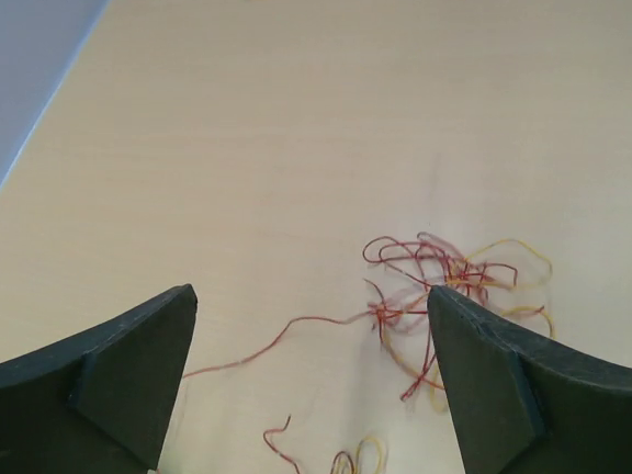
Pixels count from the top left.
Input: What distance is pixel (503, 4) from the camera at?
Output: roughly 41.0 centimeters
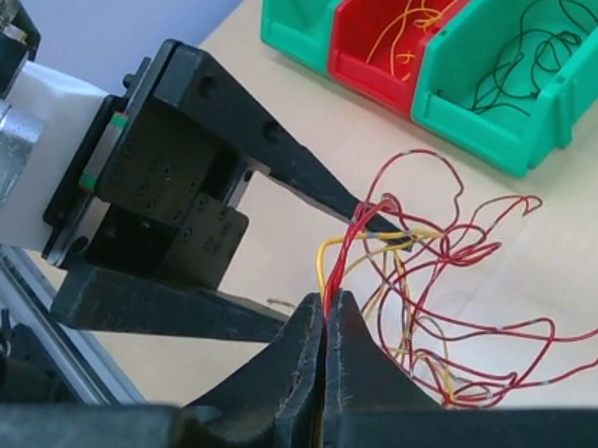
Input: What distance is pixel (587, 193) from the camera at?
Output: roughly 41.8 centimeters
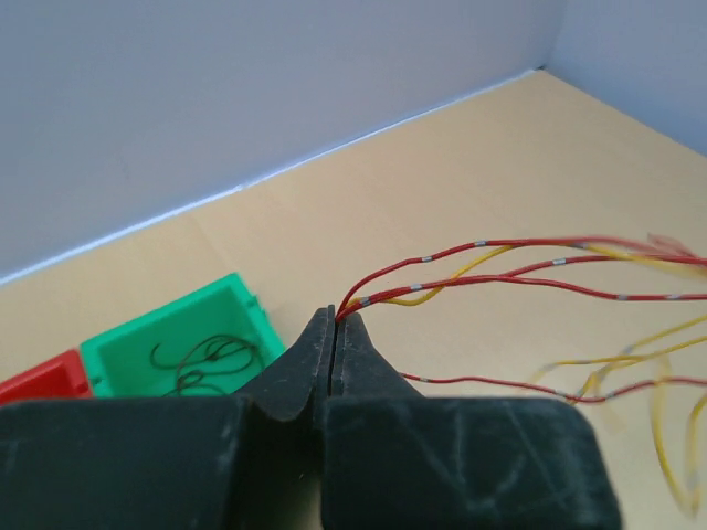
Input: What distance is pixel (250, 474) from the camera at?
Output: roughly 4.1 centimeters
